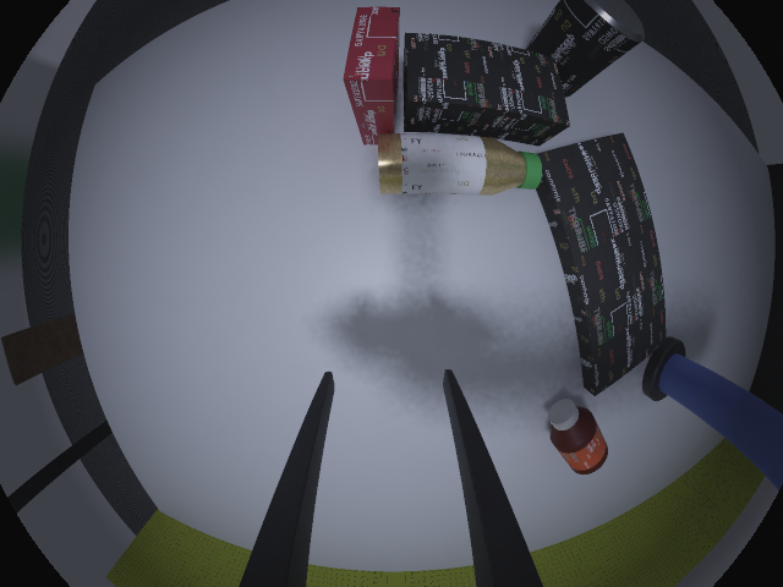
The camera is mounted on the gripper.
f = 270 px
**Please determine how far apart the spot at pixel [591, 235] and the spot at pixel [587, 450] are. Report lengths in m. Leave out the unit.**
0.211

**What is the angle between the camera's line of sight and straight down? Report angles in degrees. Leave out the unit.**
10

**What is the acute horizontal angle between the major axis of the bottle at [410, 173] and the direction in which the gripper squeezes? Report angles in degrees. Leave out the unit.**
0

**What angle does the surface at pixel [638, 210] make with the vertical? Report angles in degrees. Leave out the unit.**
90

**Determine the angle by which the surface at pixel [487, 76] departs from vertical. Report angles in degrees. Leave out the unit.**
90

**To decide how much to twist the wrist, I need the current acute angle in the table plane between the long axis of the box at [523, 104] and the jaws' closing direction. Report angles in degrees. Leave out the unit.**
1

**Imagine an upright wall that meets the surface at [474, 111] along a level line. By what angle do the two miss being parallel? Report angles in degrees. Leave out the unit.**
1

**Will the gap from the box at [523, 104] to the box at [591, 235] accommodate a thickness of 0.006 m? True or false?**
True

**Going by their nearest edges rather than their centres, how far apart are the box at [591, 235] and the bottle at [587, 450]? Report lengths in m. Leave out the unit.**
0.015

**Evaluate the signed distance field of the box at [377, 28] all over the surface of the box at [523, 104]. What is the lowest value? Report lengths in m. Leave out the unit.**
0.004

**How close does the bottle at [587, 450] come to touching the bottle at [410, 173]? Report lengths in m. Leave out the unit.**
0.199

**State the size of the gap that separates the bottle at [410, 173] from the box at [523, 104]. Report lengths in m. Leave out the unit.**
0.012

